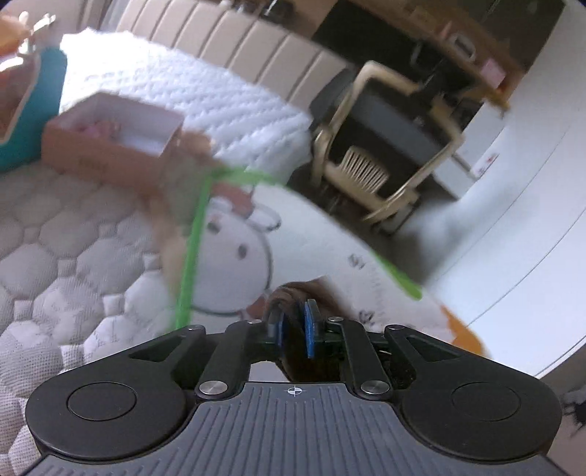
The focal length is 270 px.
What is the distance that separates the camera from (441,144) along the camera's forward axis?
0.91 m

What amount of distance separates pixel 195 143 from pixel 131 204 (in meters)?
0.17

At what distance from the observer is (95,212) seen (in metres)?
0.29

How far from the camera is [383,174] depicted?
41.58 inches

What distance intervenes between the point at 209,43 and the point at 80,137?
1.36m

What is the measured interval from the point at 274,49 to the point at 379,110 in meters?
0.68

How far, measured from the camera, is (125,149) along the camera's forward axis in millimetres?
302

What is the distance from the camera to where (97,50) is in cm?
68.8

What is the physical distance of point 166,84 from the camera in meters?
0.71

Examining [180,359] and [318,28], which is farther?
[318,28]

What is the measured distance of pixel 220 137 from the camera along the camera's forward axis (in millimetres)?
600

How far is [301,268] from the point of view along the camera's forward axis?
0.39m

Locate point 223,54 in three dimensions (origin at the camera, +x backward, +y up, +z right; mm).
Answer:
(-1211, 1042, -398)

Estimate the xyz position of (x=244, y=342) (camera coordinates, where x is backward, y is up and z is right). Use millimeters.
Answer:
(-84, -31, -17)

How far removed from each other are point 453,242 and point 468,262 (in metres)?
0.21

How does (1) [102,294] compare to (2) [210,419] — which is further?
(1) [102,294]

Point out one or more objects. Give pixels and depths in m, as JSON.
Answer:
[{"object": "cartoon-print quilt", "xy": [311, 234], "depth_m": 0.442}, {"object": "white quilted bedspread", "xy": [190, 92], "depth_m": 0.745}]

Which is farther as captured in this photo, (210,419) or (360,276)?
(360,276)
